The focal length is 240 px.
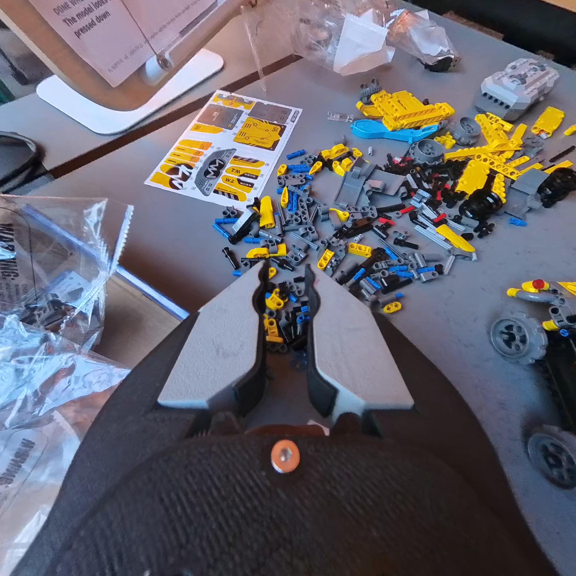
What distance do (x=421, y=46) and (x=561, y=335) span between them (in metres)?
0.453

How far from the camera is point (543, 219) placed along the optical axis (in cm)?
26.2

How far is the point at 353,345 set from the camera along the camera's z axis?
80 mm

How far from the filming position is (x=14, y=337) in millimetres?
140

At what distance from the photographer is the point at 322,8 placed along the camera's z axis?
26.5cm

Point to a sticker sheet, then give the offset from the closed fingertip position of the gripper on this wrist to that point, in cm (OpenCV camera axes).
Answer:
(224, 149), offset (-7.8, -15.5, 14.4)

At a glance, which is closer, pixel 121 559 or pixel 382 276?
pixel 121 559

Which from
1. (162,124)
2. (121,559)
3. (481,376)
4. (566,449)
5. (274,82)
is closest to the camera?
(121,559)

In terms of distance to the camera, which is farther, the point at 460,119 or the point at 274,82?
the point at 274,82

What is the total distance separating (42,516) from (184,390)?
0.614ft

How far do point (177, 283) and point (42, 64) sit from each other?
7.783ft

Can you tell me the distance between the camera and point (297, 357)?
0.647ft

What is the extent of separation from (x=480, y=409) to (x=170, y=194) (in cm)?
35.0

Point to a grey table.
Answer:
[467, 389]

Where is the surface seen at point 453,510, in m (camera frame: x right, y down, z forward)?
(0.029, 0.039, 0.043)

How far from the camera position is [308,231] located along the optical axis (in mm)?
242

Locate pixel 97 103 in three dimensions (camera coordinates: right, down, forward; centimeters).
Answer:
(-16.9, -16.4, 21.5)

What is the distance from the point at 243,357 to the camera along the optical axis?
7.6 cm

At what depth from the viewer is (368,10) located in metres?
0.277
